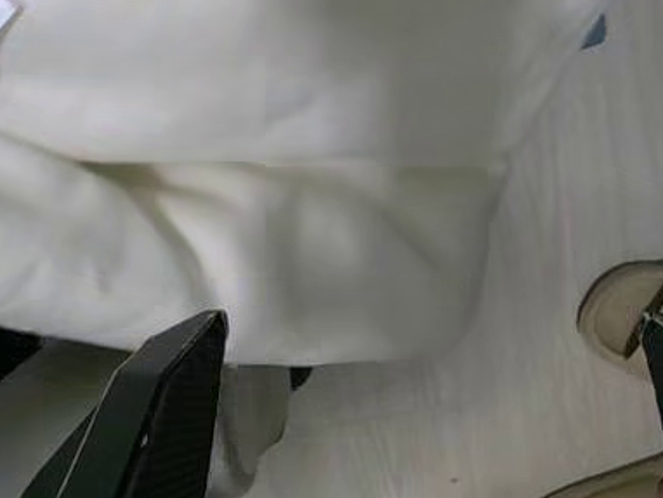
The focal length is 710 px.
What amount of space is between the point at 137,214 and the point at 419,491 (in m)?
0.550

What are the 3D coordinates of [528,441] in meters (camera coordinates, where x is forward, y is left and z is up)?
(0.652, -0.186, -0.182)

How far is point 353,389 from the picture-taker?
638 mm

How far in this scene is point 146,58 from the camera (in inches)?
6.47

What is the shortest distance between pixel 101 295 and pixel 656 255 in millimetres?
579

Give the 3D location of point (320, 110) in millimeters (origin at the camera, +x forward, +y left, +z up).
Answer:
(189, 3, 38)

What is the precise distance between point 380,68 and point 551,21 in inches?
2.26

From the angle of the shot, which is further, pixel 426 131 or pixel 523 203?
pixel 523 203

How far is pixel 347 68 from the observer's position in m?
0.186

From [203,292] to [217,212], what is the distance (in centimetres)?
2.1

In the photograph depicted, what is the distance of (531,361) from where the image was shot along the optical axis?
0.638 metres

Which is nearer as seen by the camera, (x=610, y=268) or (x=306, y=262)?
(x=306, y=262)

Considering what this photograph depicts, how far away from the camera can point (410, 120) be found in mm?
204

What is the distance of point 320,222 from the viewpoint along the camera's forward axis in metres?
0.202

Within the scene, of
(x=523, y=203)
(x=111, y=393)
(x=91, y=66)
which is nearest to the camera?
(x=111, y=393)

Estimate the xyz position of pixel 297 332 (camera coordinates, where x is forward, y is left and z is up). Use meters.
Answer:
(0.204, 0.010, -0.024)

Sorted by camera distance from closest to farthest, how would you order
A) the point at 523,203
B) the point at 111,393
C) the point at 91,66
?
the point at 111,393
the point at 91,66
the point at 523,203

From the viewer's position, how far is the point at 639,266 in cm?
62.1

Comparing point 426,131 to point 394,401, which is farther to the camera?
point 394,401

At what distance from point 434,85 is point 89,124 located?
0.095m

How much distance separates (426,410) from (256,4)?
20.82 inches

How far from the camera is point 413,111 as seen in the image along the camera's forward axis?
203 millimetres

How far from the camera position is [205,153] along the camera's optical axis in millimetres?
186
